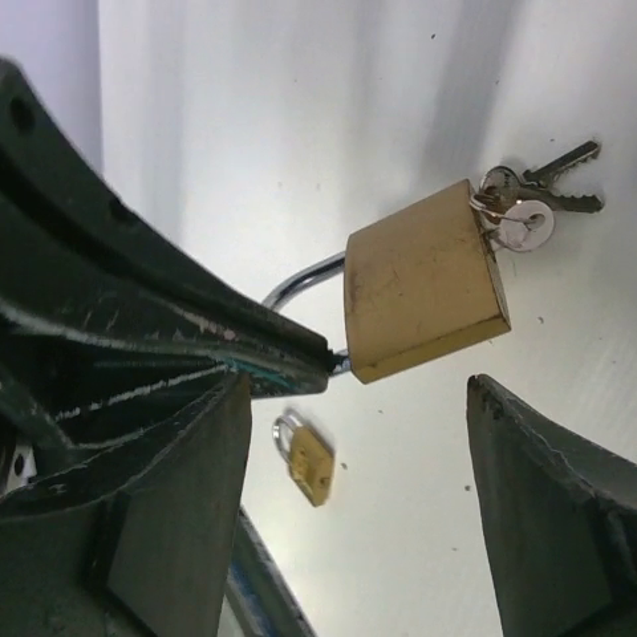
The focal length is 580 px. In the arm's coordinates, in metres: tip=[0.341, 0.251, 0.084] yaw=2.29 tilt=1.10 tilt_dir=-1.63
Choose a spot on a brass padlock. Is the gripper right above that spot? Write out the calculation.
Brass padlock: at (422, 285)
Spot straight below the gripper: (544, 342)
Offset right in the image ≈ -0.016 m
Offset up in the image ≈ 0.021 m
Image right, in the arm's axes = (cos(yaw), sin(yaw)) = (cos(2.29), sin(2.29)) = (-0.659, 0.752)
Image up, in the arm's axes = (-sin(yaw), cos(yaw)) = (-0.752, -0.659)
Move = offset right × image right + offset up × image up = -0.016 × (-0.659, 0.752) + 0.021 × (-0.752, -0.659) = (-0.005, -0.026) m
Goal = tip + move = (0.341, 0.251) + (-0.005, -0.026) = (0.336, 0.225) m
Length of the move = √((-0.005)² + (-0.026)²) = 0.026 m
Lined up (within 0.02 m)? 0.026 ≥ 0.02, so no
